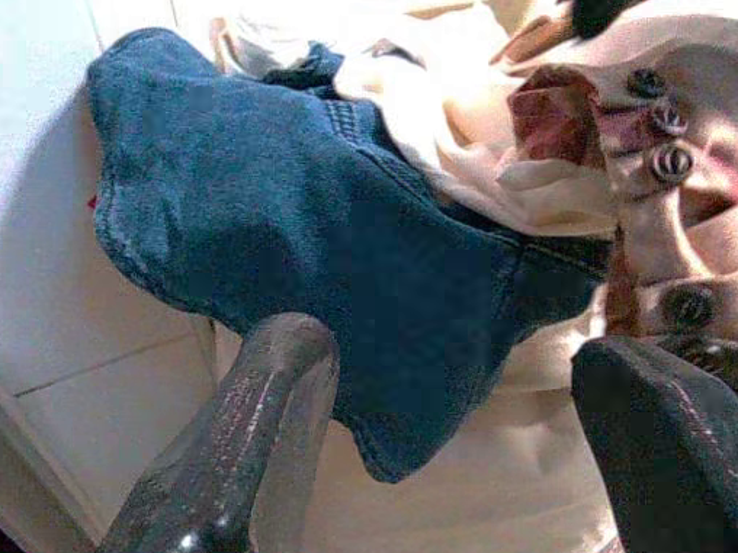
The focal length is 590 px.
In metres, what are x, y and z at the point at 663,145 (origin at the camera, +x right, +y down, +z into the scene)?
(0.073, -0.032, 0.141)

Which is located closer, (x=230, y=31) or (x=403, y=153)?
(x=403, y=153)

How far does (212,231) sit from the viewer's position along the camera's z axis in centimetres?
24.2

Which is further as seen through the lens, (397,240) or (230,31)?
(230,31)

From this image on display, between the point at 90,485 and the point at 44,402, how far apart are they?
4.46 inches

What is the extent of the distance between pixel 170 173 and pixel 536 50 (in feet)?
0.591

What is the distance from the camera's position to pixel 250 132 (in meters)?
0.243

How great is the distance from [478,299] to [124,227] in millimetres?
156

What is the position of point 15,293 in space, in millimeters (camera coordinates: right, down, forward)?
(-197, 10, 335)

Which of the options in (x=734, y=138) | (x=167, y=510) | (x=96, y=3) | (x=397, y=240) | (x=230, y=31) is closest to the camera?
(x=167, y=510)

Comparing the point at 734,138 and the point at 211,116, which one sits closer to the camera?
the point at 734,138

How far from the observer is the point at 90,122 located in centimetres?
30.7

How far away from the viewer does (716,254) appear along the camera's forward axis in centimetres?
13.5

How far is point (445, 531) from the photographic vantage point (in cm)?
34.3

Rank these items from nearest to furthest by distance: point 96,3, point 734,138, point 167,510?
point 167,510 < point 734,138 < point 96,3

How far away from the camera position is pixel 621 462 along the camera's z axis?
0.282 feet

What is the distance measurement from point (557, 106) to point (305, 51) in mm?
234

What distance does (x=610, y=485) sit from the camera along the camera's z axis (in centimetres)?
9.0

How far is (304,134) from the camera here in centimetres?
23.6

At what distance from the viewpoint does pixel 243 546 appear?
6.0cm

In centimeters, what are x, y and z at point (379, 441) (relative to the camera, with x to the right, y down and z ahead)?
(0.5, 6.8, 23.8)

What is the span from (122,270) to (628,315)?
208 mm

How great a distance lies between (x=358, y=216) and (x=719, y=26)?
13.1 cm
